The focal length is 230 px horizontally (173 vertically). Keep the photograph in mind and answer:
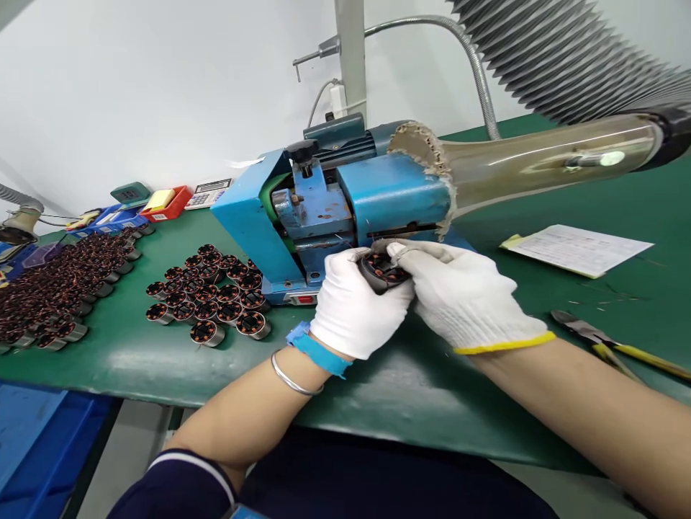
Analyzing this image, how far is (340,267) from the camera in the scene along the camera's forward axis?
0.227 m

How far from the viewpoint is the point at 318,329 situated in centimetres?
23.4

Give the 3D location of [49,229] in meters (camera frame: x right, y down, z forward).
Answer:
(-1.440, -0.211, 0.681)

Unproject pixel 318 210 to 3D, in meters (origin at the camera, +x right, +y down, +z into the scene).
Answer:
(-0.029, -0.071, 0.255)

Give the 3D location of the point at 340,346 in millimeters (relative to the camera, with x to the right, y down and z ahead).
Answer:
(-6, 102, 219)

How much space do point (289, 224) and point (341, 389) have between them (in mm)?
300

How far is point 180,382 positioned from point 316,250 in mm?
319

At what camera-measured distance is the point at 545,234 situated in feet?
1.469

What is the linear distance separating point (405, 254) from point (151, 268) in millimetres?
660

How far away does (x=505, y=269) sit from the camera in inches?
16.14

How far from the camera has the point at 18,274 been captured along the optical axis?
0.444 metres

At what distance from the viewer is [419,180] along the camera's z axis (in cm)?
24.0

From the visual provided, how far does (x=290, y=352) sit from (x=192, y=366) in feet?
0.652

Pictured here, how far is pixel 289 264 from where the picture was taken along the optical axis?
0.287 m

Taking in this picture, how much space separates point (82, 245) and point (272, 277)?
0.833m

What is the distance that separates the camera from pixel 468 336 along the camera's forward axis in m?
0.215

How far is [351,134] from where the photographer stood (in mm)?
407

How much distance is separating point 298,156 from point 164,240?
2.026 feet
